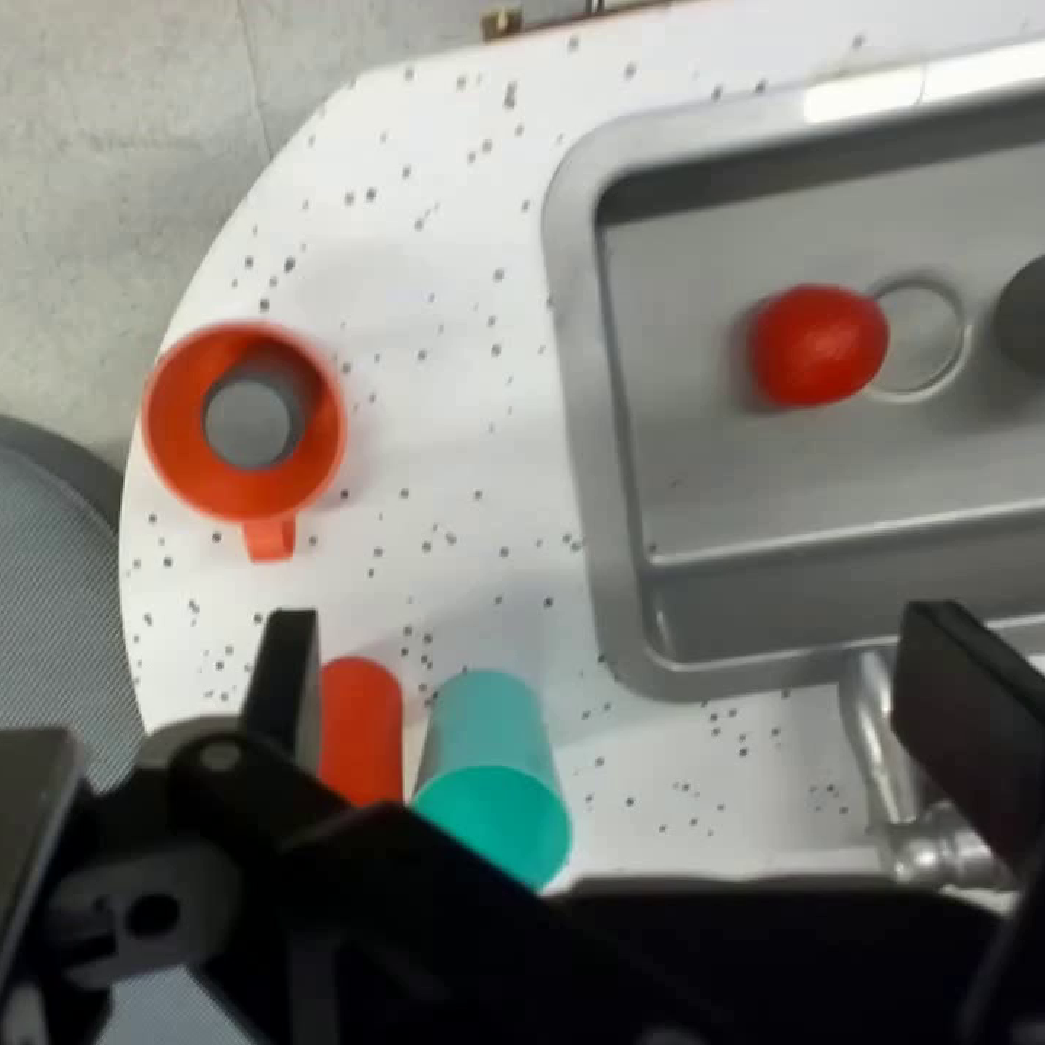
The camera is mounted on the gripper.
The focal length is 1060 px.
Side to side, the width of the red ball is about 4.4 cm.
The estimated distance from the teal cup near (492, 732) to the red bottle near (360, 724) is 4.1 cm.
